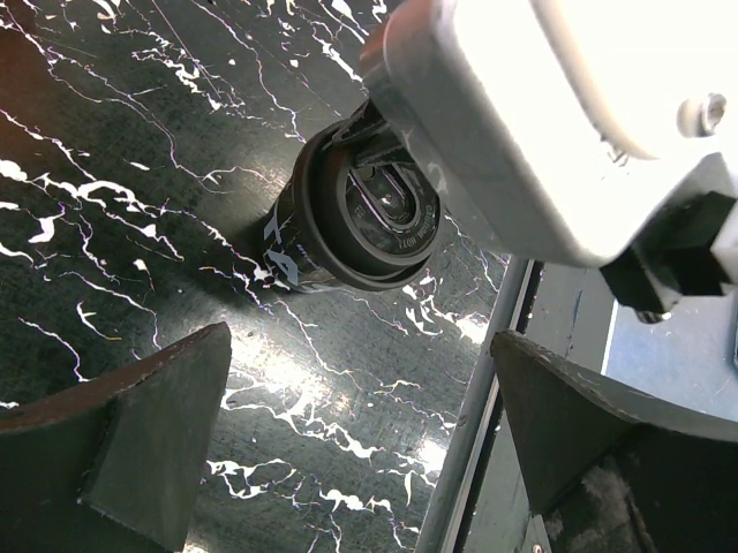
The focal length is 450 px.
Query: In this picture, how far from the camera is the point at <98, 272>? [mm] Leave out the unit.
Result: 244
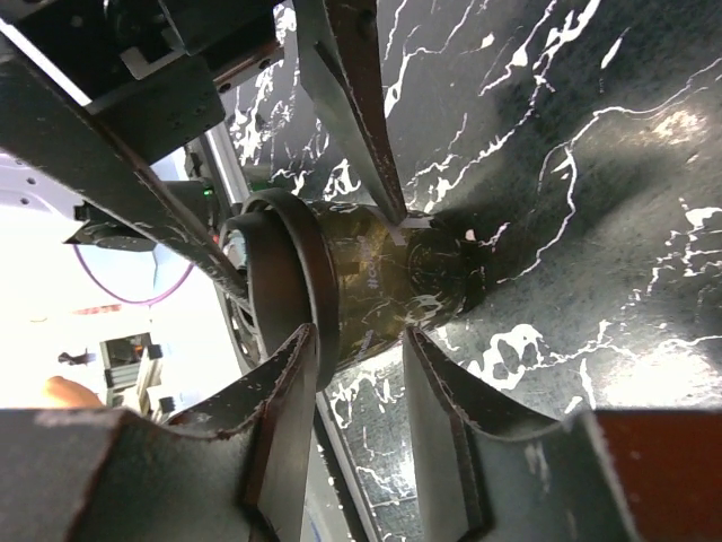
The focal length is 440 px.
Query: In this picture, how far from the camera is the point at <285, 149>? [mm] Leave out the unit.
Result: 368
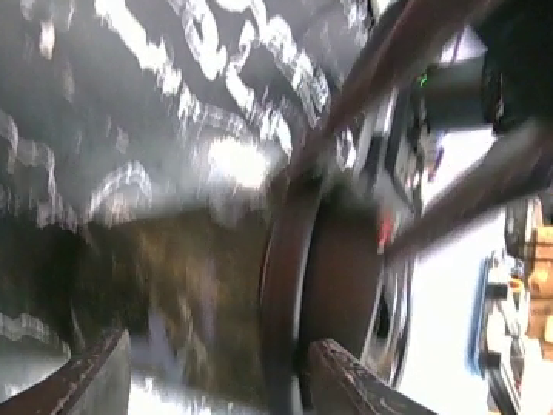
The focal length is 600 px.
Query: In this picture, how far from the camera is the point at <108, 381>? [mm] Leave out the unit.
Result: 113
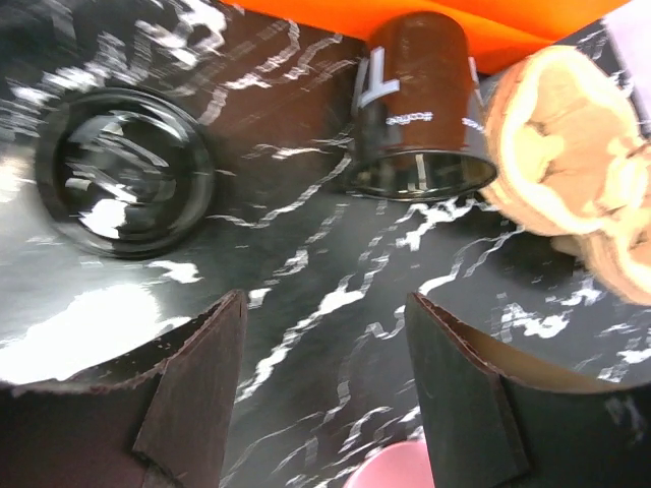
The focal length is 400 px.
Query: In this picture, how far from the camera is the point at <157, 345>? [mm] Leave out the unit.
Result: 94
